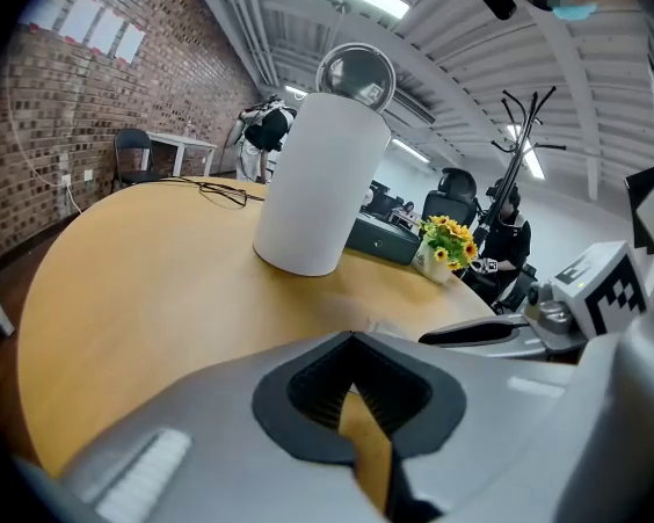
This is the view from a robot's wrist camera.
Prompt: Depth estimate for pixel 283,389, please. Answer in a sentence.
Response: That's 7.8 centimeters.

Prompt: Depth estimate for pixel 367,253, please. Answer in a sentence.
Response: That's 40.7 centimeters.

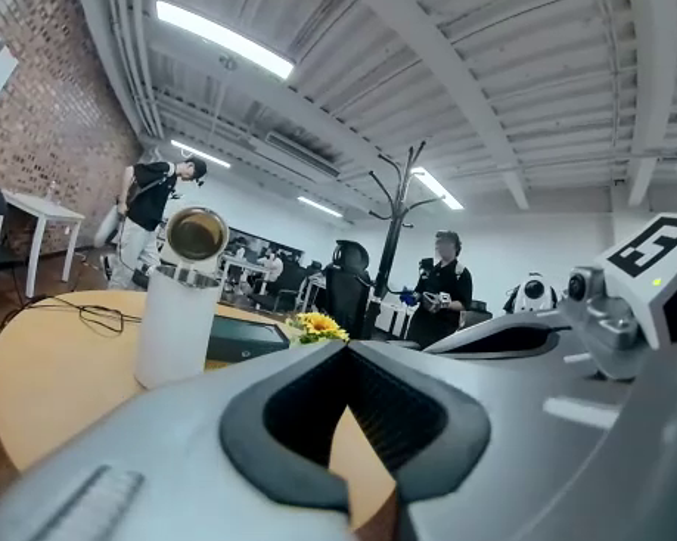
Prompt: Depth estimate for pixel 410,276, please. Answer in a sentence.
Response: That's 422.7 centimeters.

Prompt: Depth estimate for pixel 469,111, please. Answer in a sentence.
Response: That's 148.2 centimeters.

